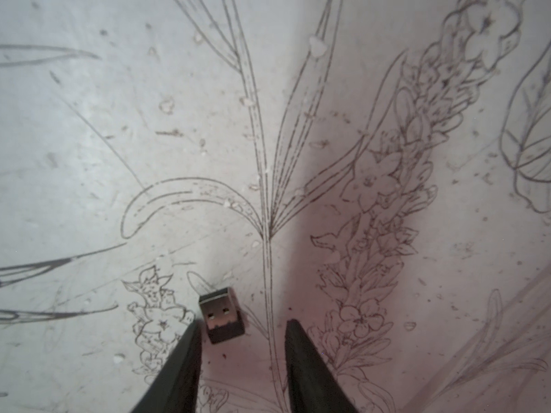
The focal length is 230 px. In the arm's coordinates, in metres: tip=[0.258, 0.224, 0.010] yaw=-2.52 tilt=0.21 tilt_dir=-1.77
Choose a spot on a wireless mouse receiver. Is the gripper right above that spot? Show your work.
Wireless mouse receiver: at (222, 315)
Where the gripper would land: (244, 331)
Offset right in the picture ≈ -0.009 m
Offset up in the picture ≈ 0.009 m
Picture right, in the arm's axes = (cos(yaw), sin(yaw)) = (cos(-2.52), sin(-2.52)) = (-0.813, -0.582)
Picture up, in the arm's axes = (-sin(yaw), cos(yaw)) = (0.582, -0.813)
Move = offset right × picture right + offset up × picture up = -0.009 × (-0.813, -0.582) + 0.009 × (0.582, -0.813) = (0.013, -0.002) m
New position = tip + move = (0.258, 0.224) + (0.013, -0.002) = (0.271, 0.222) m
Length of the move = √(0.013² + (-0.002)²) = 0.013 m
Lined up (within 0.02 m)? 0.013 < 0.02, so yes
